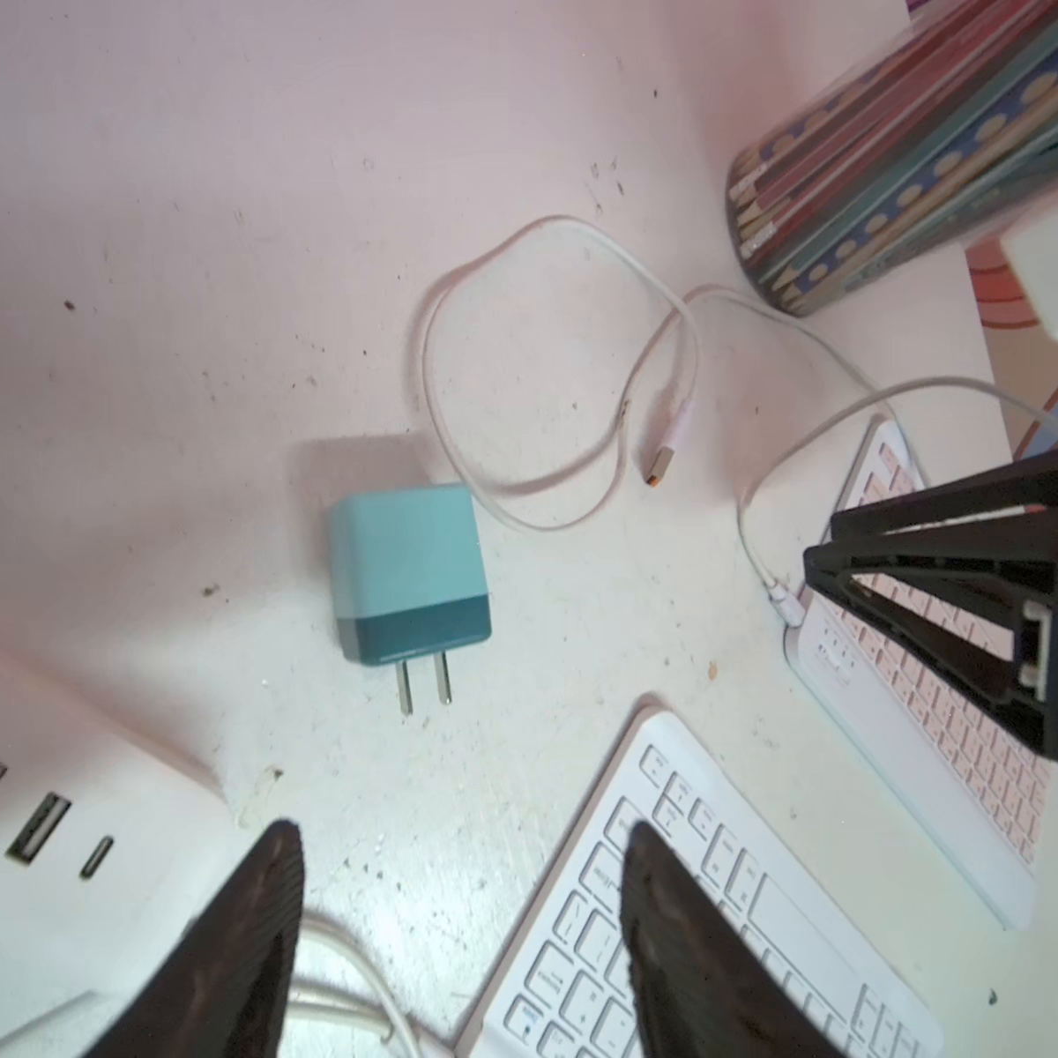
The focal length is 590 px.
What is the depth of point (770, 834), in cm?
25.0
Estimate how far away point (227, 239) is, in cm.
17.5
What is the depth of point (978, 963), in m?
0.315
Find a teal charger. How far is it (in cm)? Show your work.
Pixel: (407, 570)
Endpoints: (334, 609), (487, 592)
Span in the image = √((487 - 334)² + (609 - 592)²) = 154 px
Real span ≈ 4.3 cm
Depth = focal length × real span / span in the image = 590 × 4.3 / 154 = 16.5 cm
